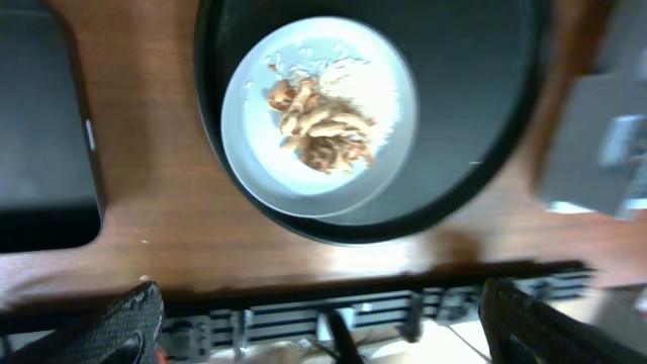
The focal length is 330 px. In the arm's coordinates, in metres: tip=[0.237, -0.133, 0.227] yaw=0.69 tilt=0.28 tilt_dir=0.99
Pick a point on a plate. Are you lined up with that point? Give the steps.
Plate: at (253, 120)
Where the gripper would land: (257, 130)
Offset right in the picture: about -0.003 m
Offset up in the picture: about 0.009 m
Picture right, in the arm's axes = (cos(yaw), sin(yaw)) = (cos(0.69), sin(0.69)) = (0.771, 0.637)
Picture up, in the arm's axes = (-sin(yaw), cos(yaw)) = (-0.637, 0.771)
Move = offset right * picture right + offset up * picture up = -0.003 * (0.771, 0.637) + 0.009 * (-0.637, 0.771) = (-0.008, 0.005) m
Target = tip + move = (0.237, -0.133) + (-0.008, 0.005) = (0.229, -0.128) m
Distance to move = sqrt((-0.008)^2 + 0.005^2) = 0.009 m
Lined up (within 0.02 m)? 0.009 < 0.02, so yes
